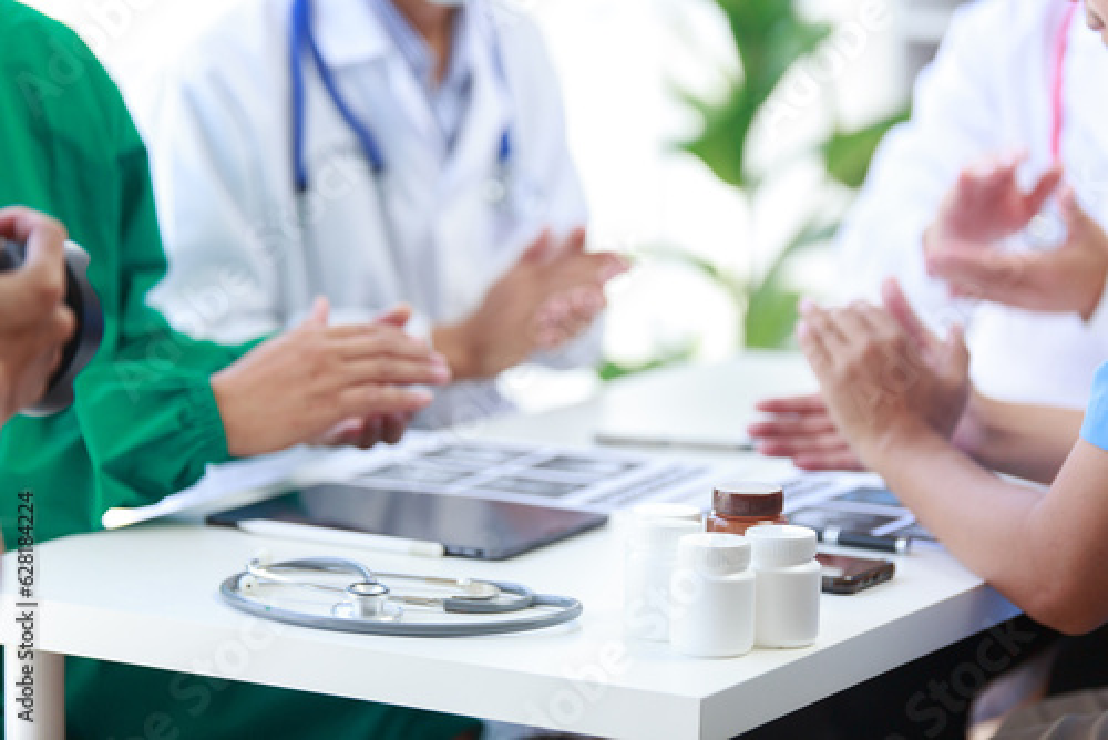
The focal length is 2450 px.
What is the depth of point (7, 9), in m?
1.696
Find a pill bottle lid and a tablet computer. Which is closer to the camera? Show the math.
Pill bottle lid: at (714, 552), depth ≈ 132.8 cm
Tablet computer: at (422, 517), depth ≈ 165.7 cm
Comparison: 132.8 < 165.7
Closer to the camera: pill bottle lid
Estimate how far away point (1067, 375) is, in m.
2.131
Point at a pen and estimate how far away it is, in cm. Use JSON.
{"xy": [340, 537], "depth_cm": 159.8}
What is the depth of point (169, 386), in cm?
167.6
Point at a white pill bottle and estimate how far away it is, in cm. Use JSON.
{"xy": [712, 597], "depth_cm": 133.2}
